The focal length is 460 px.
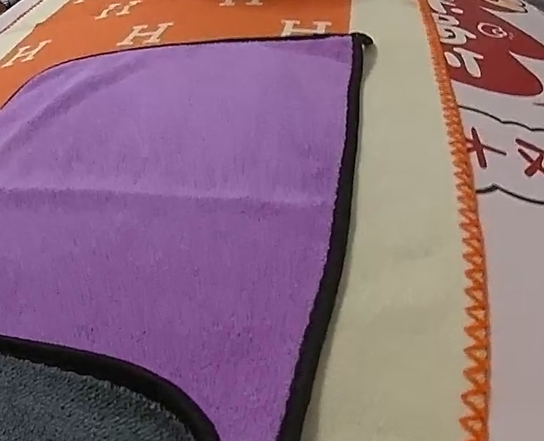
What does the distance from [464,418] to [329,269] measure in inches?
3.26

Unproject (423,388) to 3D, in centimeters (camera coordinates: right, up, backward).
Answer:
(5.9, -6.0, -15.9)

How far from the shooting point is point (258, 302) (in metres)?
0.185

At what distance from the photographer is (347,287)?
192 millimetres

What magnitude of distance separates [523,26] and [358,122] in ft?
0.958

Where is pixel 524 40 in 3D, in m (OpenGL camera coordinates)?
(0.244, 0.189, -0.378)

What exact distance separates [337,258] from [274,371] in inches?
2.34

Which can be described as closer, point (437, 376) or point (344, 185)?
point (437, 376)

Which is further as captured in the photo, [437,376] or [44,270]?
[44,270]

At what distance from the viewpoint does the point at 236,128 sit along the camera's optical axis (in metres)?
0.270

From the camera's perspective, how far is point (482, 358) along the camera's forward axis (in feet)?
0.545

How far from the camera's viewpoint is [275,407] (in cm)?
15.4

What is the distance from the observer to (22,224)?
9.21 inches

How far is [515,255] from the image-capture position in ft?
0.660

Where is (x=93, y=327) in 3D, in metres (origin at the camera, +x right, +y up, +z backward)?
(-0.076, -0.044, -0.182)

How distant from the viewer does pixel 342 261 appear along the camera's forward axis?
0.651ft

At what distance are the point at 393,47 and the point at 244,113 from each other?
151mm

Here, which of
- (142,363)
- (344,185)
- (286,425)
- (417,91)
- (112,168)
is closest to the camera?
(286,425)

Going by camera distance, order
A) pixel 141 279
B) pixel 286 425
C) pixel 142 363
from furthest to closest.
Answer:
pixel 141 279, pixel 142 363, pixel 286 425

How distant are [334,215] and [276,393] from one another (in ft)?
0.297

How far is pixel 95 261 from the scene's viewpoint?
0.684ft

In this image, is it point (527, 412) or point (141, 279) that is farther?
point (141, 279)

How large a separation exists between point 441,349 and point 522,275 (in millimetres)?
62
